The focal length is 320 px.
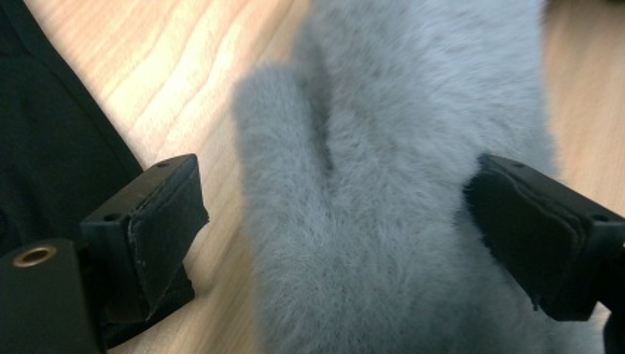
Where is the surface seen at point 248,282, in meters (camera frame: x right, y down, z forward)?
(-0.024, 0.040, 0.120)

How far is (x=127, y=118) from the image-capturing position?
0.13m

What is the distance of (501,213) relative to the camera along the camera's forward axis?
8.2cm

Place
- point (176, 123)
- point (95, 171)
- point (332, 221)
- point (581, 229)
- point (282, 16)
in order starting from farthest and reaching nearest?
point (282, 16), point (176, 123), point (95, 171), point (332, 221), point (581, 229)

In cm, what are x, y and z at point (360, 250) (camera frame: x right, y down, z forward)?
(1.3, 2.0, 8.7)

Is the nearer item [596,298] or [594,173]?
[596,298]

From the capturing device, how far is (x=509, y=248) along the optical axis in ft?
0.26

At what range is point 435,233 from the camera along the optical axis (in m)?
0.09

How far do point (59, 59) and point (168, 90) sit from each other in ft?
0.13

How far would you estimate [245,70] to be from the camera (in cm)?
14.3

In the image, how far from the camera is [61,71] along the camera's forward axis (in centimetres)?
12.1

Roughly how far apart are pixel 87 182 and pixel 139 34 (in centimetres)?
7.1

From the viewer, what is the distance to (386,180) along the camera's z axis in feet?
0.30

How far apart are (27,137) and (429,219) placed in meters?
0.14

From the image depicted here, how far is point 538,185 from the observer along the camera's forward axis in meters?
0.07

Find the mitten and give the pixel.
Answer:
(397, 170)

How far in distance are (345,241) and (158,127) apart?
0.300ft
